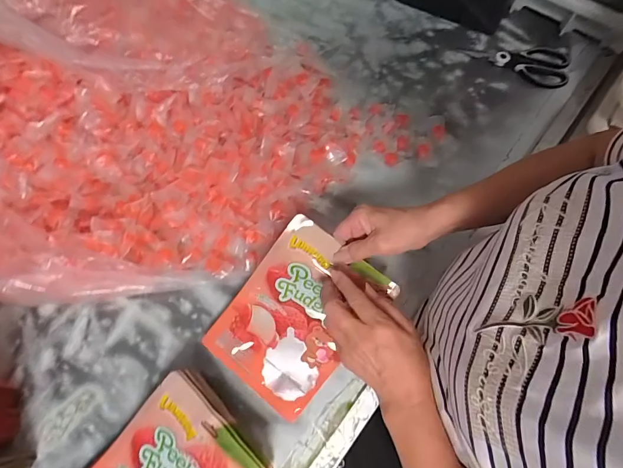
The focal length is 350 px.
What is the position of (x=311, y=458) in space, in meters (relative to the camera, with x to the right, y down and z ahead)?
(0.000, 0.268, 0.415)

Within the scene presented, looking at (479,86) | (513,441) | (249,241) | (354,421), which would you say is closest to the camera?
(513,441)

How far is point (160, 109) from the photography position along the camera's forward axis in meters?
0.549

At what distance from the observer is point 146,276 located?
45.3 centimetres

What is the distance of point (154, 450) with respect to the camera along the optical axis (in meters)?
0.391

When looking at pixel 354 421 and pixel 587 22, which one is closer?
pixel 354 421

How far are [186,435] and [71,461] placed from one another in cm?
17.3

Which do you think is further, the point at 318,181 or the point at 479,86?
the point at 479,86

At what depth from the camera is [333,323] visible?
1.170 feet

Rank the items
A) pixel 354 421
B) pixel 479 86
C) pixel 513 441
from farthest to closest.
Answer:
pixel 479 86, pixel 354 421, pixel 513 441

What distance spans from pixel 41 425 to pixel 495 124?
789 millimetres

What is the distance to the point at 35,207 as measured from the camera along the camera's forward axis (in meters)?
0.463

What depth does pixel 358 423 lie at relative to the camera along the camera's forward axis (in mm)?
426

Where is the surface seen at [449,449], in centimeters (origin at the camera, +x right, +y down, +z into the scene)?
(12.3, 19.2, 31.0)

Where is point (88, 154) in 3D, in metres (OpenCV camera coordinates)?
(-0.329, -0.117, 0.512)

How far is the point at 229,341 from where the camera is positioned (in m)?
0.451

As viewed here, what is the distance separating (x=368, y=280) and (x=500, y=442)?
0.715 feet

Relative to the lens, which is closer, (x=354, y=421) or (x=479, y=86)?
(x=354, y=421)

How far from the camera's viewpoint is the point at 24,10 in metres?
0.459

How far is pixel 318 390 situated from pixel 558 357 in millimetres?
291

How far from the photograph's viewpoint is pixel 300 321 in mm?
445

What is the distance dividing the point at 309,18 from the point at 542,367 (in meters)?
0.707

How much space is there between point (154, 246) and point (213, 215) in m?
0.091
